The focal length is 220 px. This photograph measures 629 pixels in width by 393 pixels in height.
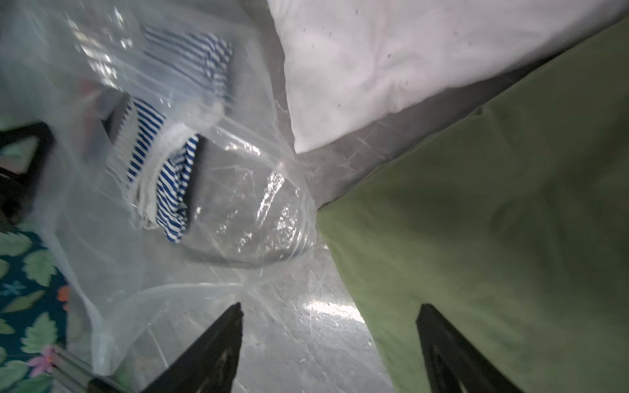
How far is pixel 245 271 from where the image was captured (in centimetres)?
26.6

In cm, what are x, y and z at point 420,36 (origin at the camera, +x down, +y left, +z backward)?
(-10.1, -6.9, -15.3)

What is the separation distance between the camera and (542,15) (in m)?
0.14

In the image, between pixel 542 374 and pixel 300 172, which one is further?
pixel 300 172

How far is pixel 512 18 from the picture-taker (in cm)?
13.9

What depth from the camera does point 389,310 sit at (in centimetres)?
17.9

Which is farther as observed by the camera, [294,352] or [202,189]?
[202,189]

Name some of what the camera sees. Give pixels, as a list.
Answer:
- film (169, 176)

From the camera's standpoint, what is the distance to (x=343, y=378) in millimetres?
207

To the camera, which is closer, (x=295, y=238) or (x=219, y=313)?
(x=295, y=238)

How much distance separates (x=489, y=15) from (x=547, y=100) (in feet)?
0.21

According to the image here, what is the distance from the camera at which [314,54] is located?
196mm

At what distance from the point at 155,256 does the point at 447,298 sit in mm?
408

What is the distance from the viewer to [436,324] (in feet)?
0.27

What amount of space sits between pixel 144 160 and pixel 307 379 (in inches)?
13.66

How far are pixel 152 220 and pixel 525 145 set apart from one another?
1.419ft

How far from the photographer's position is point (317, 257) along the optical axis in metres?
0.22

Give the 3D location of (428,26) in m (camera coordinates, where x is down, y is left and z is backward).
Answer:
(-0.107, -0.074, -0.151)
